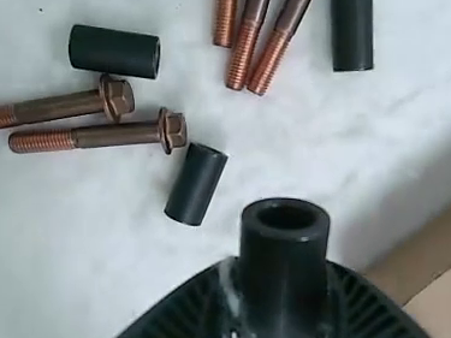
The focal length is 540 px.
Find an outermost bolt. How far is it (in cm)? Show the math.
Location: (167, 131)
Endpoints: (19, 131), (185, 131)
Size in pixels = 185 - 19 = 166 px
Physical size: about 7.0 cm
Depth = focal length * physical size / size in pixels = 540 * 7.0 / 166 = 22.8 cm
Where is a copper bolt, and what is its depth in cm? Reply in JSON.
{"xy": [111, 99], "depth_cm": 21.9}
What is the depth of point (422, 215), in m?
0.262
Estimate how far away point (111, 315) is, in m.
0.258
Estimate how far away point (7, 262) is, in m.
0.247
